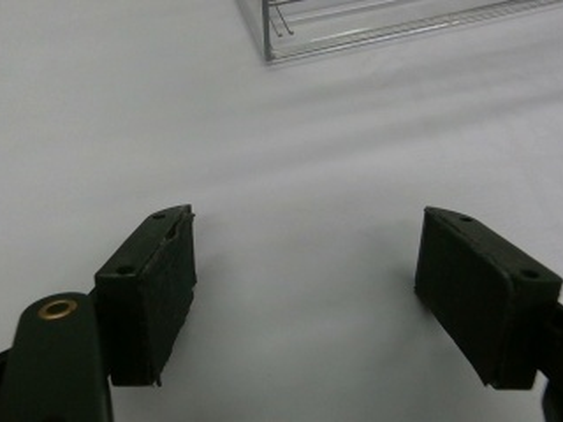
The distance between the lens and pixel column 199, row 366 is 10.5 centimeters.
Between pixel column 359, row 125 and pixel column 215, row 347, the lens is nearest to pixel column 215, row 347.
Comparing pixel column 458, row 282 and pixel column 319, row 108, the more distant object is pixel column 319, row 108.
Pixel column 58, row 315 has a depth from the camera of 6.1 centimeters.
